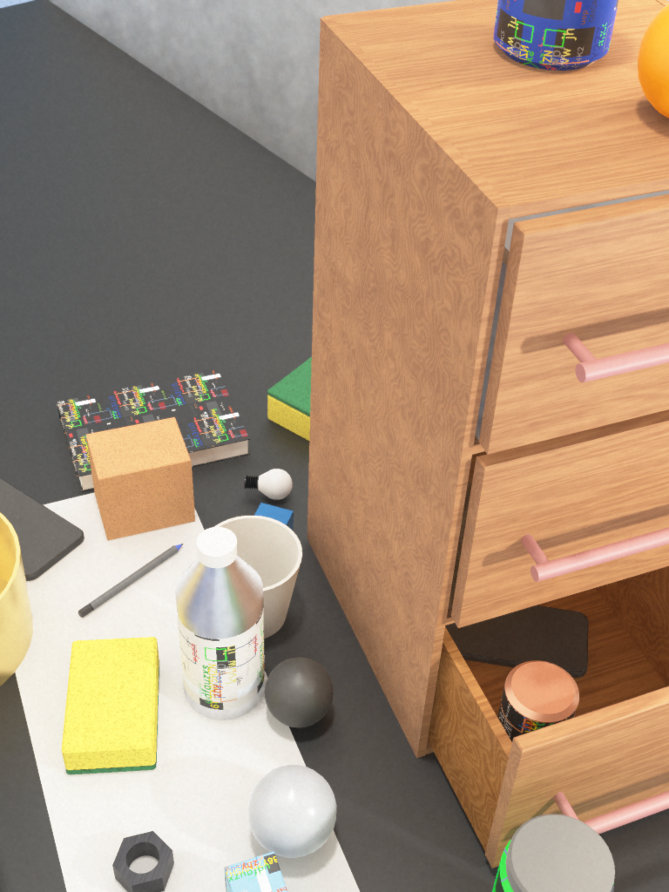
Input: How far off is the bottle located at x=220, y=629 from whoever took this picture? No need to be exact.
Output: 0.87 m
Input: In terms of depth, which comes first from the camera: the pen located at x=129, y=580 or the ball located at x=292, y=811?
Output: the ball
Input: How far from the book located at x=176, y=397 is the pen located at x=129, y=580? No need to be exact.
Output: 0.25 m
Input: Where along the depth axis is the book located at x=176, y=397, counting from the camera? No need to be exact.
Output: 1.22 m
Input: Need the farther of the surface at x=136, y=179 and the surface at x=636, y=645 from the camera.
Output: the surface at x=136, y=179
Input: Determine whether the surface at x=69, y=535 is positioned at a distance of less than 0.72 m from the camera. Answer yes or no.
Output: no
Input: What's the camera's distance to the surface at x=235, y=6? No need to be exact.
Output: 1.61 m
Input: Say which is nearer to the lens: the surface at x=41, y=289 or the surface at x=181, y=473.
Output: the surface at x=181, y=473
